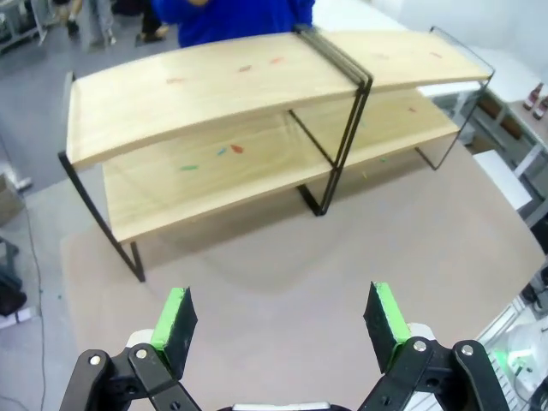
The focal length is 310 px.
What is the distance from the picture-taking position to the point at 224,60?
1.378 ft

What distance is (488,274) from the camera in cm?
64.2

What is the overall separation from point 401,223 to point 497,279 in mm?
310

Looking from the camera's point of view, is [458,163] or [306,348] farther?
[458,163]

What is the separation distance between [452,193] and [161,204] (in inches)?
29.03

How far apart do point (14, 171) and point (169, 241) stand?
6.050 feet

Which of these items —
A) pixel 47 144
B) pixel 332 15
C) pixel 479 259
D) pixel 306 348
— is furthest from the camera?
pixel 47 144

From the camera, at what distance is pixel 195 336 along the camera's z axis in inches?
20.66

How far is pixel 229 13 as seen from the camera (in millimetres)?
719

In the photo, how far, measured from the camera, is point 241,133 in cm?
59.2

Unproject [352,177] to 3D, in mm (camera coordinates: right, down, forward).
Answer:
(195, -82, 764)

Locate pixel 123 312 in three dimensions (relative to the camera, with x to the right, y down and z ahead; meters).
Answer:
(-0.291, 0.198, 0.530)

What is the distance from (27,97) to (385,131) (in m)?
2.918

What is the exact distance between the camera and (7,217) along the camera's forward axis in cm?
135.7

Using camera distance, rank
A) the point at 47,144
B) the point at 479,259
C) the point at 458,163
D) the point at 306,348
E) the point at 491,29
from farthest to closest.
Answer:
the point at 491,29 → the point at 47,144 → the point at 458,163 → the point at 479,259 → the point at 306,348

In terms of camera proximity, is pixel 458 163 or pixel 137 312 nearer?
pixel 137 312

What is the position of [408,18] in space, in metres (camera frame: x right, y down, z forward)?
(0.845, -1.208, 1.570)

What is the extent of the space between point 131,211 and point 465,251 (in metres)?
0.745

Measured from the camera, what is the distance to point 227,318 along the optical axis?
55.0 centimetres

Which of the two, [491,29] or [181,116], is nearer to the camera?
[181,116]

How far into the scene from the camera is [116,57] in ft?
7.832

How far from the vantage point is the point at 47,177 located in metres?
1.584

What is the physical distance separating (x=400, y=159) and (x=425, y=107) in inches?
6.61
